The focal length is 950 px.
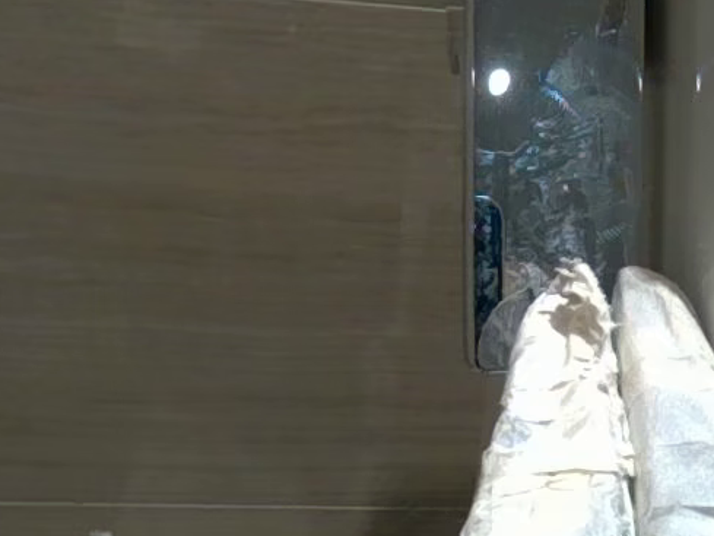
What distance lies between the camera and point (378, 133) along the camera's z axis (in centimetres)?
39.6

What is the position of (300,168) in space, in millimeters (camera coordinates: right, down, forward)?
(-21, -40, 409)

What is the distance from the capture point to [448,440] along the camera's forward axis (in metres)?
0.516

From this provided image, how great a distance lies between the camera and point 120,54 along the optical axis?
38.1 cm

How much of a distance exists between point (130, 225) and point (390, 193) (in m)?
0.113

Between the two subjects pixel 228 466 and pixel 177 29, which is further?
pixel 228 466

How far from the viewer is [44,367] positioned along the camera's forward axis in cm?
49.5

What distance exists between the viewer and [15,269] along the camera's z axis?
45.2cm

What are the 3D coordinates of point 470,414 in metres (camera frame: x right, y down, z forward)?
(0.063, 0.079, 0.504)

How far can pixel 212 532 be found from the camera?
583 mm

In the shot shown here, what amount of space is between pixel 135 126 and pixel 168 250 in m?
0.063

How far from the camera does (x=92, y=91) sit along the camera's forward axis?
0.392m

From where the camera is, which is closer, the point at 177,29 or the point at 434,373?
the point at 177,29

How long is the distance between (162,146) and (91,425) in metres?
0.186

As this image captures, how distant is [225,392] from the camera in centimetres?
50.1

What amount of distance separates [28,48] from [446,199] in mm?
169

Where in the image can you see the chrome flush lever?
(557, 86)
